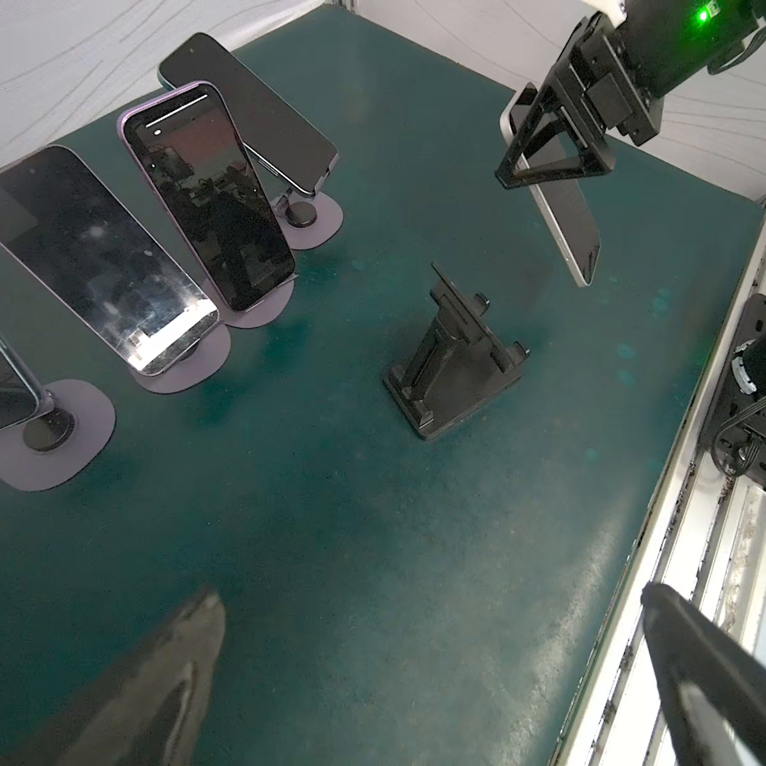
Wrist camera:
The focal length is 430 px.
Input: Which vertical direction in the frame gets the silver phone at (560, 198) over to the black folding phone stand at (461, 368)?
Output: Down
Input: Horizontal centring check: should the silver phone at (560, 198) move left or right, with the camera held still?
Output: Left
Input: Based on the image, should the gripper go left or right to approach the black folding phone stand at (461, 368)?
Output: Right
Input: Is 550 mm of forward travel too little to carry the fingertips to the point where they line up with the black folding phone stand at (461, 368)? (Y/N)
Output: N
